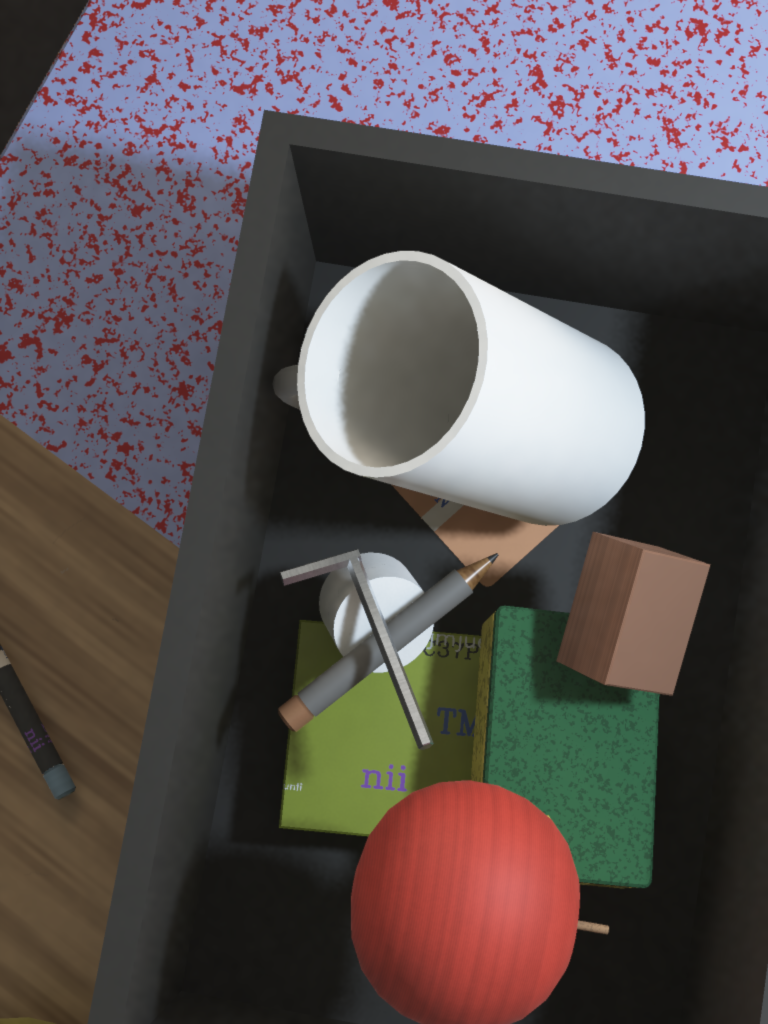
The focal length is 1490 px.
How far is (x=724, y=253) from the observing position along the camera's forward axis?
0.50 metres

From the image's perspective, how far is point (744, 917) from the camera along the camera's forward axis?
1.530 ft

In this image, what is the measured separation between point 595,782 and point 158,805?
5.74 inches

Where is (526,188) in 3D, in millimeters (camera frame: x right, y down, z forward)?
(45, -102, 472)

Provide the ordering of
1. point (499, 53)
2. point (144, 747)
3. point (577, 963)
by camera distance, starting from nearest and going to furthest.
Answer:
point (144, 747) < point (577, 963) < point (499, 53)

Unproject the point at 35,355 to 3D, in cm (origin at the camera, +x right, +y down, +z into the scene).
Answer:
(-13.7, -6.1, 58.5)

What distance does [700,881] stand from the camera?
54.4 centimetres

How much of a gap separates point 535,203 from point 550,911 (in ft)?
0.73

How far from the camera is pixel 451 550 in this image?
56.6cm

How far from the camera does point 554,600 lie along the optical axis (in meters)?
0.56

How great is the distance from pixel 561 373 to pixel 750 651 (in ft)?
0.42

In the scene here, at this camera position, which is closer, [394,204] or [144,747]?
[144,747]

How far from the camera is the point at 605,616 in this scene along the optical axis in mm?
471

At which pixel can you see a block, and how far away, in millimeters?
[632,614], 464 millimeters

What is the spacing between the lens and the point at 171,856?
0.47 meters

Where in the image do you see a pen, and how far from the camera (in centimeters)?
[370, 650], 49.6 centimeters

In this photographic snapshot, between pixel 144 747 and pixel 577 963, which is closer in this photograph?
pixel 144 747

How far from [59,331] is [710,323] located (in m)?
0.25

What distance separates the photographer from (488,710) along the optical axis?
1.629 ft
